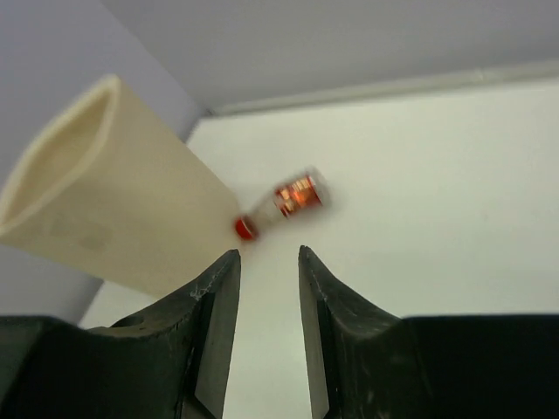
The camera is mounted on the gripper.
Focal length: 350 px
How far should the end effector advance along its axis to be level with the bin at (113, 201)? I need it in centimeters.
16.4 cm

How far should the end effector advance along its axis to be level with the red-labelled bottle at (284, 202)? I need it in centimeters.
22.7 cm

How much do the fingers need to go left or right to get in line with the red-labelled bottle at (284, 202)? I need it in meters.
0.011 m right

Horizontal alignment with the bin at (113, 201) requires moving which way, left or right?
left

